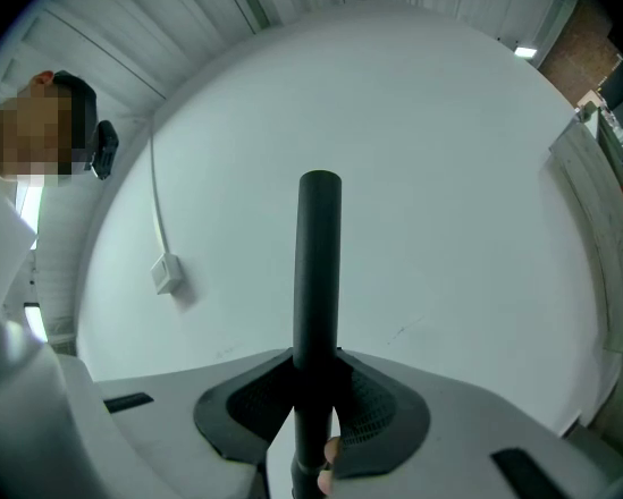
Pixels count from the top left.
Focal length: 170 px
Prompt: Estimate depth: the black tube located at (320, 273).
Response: I'd say 7.9 centimetres.

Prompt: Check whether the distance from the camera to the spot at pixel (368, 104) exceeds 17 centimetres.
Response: yes

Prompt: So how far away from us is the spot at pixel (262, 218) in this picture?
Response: Roughly 36.7 centimetres from the viewpoint.

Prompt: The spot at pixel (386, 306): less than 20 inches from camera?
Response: yes

